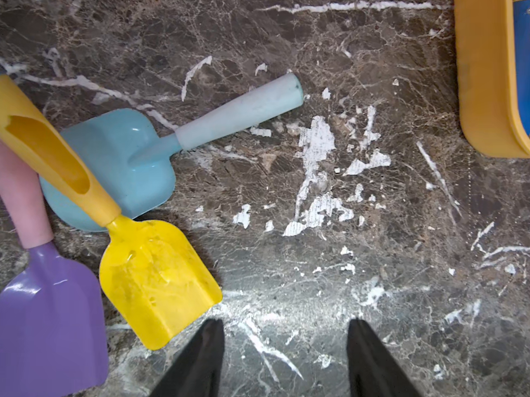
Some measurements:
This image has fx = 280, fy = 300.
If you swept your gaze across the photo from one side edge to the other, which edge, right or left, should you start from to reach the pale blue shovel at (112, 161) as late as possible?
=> right
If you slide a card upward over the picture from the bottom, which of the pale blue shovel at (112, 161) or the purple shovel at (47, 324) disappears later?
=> the pale blue shovel
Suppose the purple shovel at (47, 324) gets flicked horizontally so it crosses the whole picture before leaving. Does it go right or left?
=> right
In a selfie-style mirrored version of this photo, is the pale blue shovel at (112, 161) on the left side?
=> no
